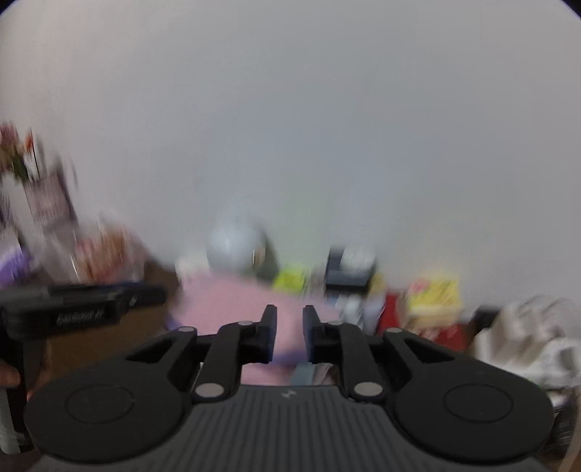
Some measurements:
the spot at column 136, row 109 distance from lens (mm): 353
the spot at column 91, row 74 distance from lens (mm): 341
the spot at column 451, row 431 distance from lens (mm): 37
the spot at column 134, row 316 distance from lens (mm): 395
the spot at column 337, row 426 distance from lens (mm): 45
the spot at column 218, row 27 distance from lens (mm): 246
